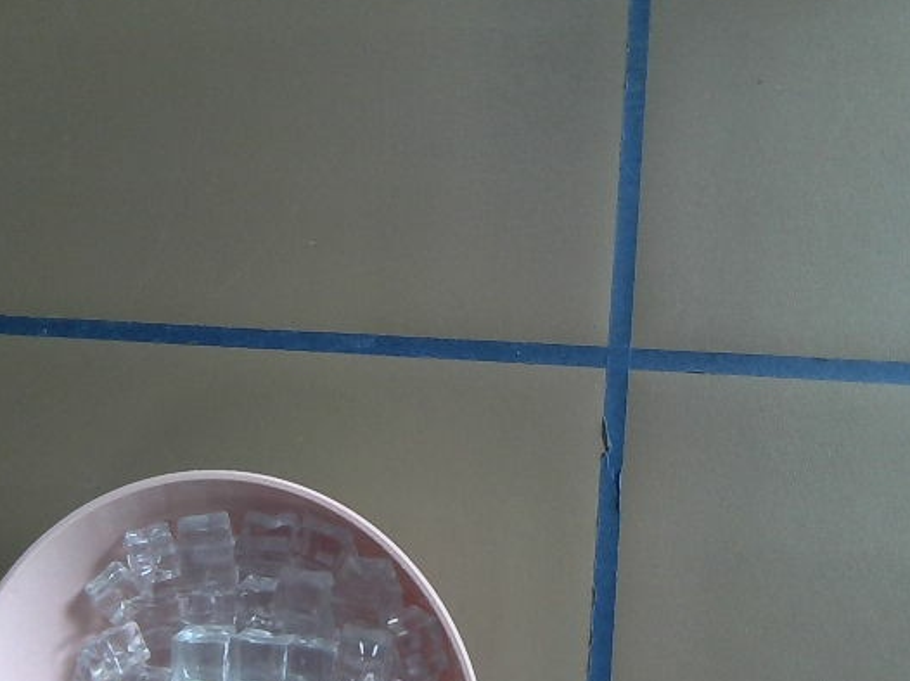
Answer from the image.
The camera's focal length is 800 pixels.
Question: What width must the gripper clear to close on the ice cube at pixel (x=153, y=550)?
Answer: It's about 0.021 meters across.

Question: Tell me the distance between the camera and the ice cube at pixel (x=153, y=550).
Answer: 0.339 meters, roughly.

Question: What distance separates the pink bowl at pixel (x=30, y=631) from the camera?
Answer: Estimated at 0.325 meters.

